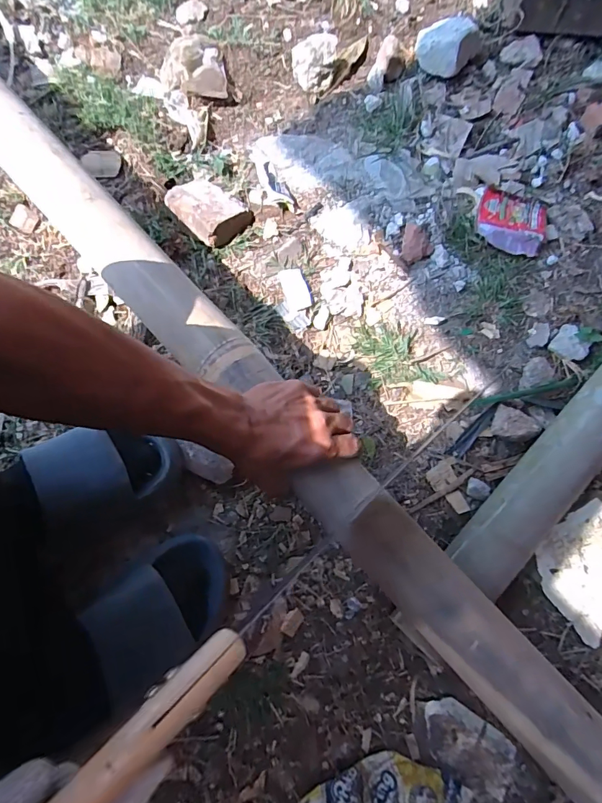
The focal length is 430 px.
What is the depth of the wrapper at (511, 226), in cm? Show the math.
Edges: (476, 212), (546, 233)
Real size ≈ 10.8 cm
Size in the image = √((546 − 476)² + (233 − 212)²) = 73 px
Depth = focal length × real size / size in the image = 430 × 10.8 / 73 = 63.6 cm
